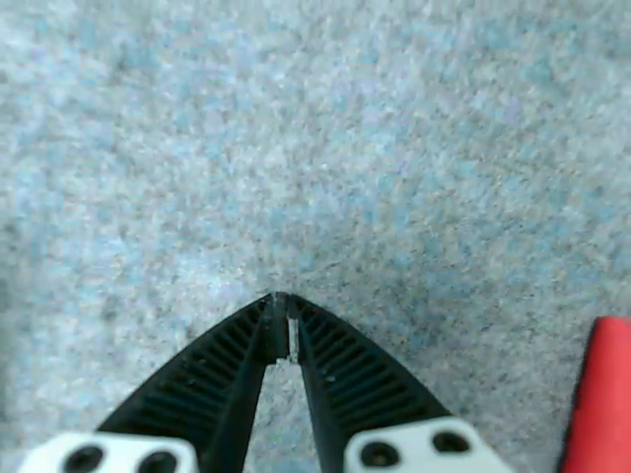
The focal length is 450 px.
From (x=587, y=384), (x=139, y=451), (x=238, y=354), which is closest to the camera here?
(x=139, y=451)

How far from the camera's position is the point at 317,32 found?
0.106 m

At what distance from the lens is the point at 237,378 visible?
94 mm

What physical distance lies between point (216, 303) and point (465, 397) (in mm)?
79

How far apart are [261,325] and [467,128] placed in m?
0.072

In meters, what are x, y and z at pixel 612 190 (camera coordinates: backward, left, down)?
(-0.121, -0.083, -0.011)

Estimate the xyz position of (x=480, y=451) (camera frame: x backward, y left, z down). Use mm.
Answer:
(-73, -29, 36)

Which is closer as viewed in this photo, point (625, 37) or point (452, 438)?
point (452, 438)

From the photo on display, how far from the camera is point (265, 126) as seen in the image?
0.111 metres

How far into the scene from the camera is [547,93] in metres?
0.113

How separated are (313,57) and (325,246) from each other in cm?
4.8

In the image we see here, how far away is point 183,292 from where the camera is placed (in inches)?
4.78

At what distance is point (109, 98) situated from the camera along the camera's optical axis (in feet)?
0.352

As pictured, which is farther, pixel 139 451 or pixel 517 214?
pixel 517 214

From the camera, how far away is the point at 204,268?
0.120 m

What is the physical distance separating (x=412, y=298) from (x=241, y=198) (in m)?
0.055

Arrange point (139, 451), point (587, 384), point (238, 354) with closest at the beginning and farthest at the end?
point (139, 451) → point (238, 354) → point (587, 384)

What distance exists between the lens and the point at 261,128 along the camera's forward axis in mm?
111

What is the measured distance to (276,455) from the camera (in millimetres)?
134

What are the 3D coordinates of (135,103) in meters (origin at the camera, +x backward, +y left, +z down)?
(-0.108, 0.040, -0.030)

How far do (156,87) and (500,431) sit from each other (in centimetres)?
13.9

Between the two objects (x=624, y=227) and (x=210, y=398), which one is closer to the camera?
(x=210, y=398)

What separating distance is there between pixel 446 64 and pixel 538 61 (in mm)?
23
